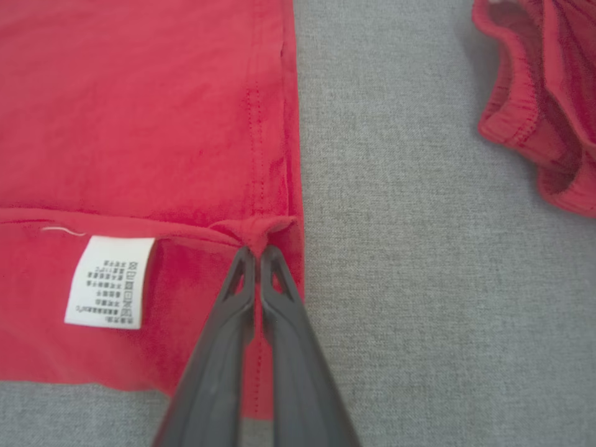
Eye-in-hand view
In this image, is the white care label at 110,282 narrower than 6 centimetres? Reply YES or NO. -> YES.
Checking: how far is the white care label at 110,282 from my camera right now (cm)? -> 10.3
